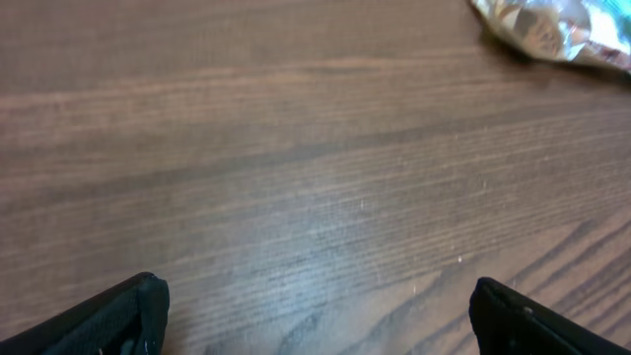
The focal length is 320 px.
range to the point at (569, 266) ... 17.9 cm
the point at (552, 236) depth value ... 18.8 cm
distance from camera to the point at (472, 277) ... 16.7 cm
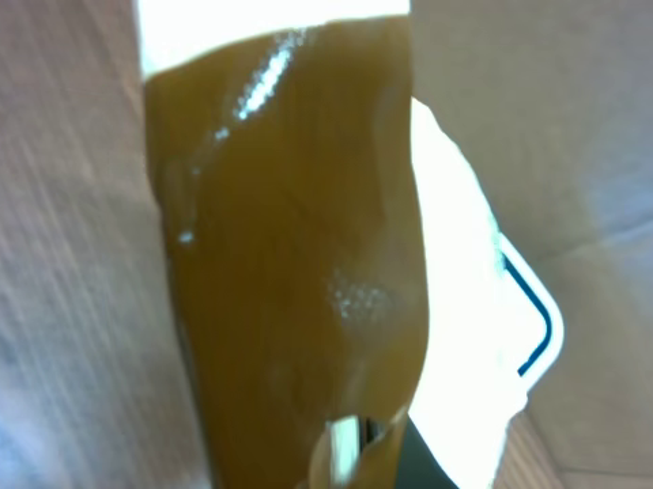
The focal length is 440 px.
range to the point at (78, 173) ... 24.1 cm
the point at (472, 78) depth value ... 27.2 cm
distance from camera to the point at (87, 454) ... 20.1 cm
